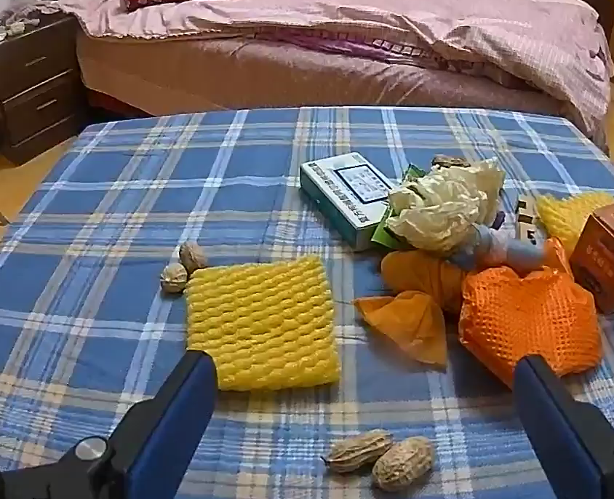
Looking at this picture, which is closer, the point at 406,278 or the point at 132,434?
the point at 132,434

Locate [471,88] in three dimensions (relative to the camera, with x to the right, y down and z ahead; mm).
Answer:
(331, -332, 831)

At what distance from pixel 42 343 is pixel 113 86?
1563 mm

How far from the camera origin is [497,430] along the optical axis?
181 mm

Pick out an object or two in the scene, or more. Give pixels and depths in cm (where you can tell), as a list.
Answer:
- dark nightstand [31,84]: 145.7 cm
- white-green box [348,193]: 30.0 cm
- yellow foam net [260,324]
- orange foam net [529,317]
- pink quilt [344,26]: 97.9 cm
- crumpled pale bag [446,201]: 22.9 cm

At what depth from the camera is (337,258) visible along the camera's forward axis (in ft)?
0.914

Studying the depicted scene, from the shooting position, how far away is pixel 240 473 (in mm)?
174

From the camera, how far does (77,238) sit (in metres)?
0.303

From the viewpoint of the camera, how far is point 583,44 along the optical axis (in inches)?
40.07

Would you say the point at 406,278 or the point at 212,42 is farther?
the point at 212,42

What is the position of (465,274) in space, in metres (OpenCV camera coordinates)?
(0.084, 0.014, 0.226)

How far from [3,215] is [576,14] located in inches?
88.78

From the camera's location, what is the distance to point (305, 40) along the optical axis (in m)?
1.036

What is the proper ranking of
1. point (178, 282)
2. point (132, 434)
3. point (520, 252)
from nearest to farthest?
point (132, 434) < point (520, 252) < point (178, 282)

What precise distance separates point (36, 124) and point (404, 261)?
1835mm

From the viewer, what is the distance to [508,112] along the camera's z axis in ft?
1.497

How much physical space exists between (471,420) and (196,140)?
13.47 inches

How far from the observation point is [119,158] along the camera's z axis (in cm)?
39.2
